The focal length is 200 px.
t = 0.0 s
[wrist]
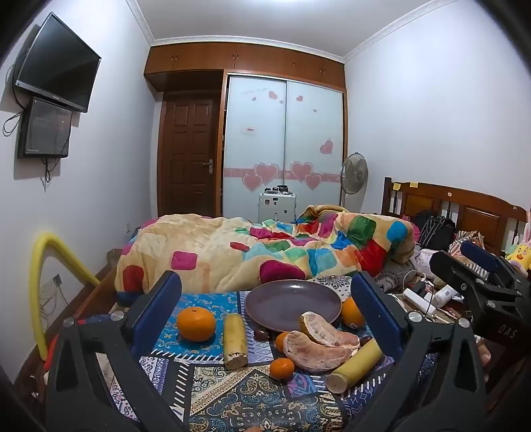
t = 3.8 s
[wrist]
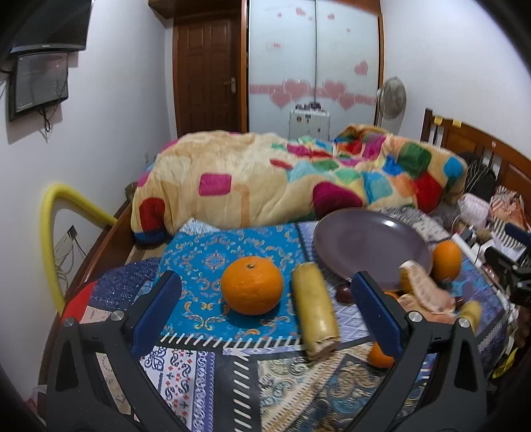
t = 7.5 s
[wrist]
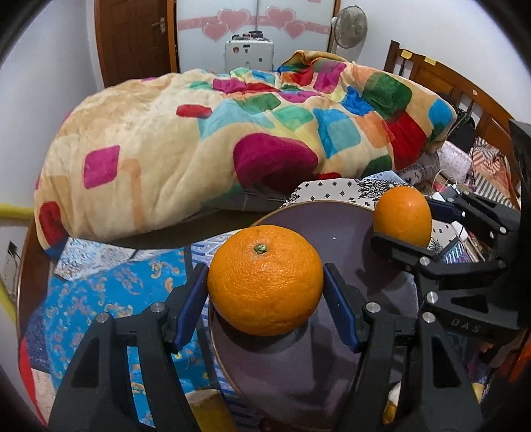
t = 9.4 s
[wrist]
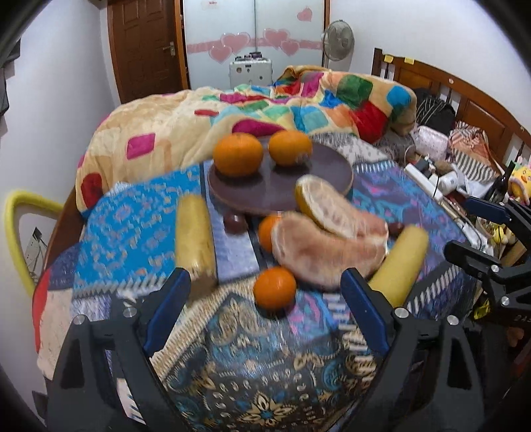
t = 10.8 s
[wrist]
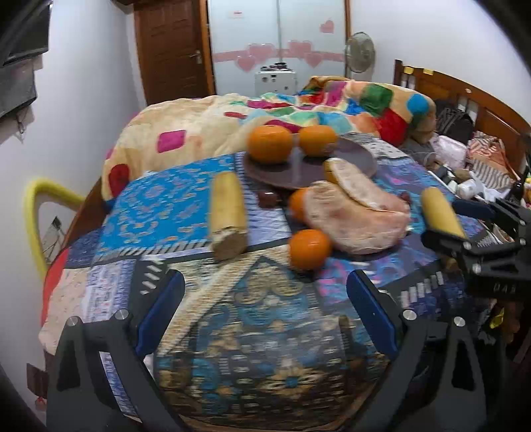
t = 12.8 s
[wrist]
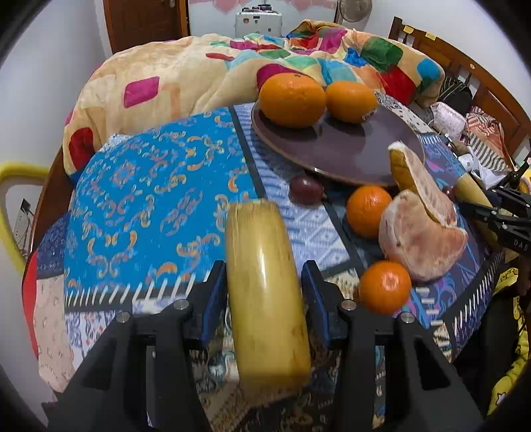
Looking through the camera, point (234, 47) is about 60 centimeters away.
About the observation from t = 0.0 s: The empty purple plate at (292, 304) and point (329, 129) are 233 centimeters apart.
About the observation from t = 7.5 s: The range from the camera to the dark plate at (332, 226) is 18 centimeters.
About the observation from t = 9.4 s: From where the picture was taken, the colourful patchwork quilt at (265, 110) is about 59 centimeters away.
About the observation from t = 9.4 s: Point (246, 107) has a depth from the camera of 66 centimeters.
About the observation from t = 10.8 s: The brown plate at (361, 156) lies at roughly 28 centimeters from the camera.
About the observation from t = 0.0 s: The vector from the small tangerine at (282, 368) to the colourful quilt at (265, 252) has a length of 49 centimeters.
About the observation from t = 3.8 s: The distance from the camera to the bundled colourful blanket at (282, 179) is 57 centimeters.
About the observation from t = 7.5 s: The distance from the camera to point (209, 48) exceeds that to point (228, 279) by 115 centimeters.
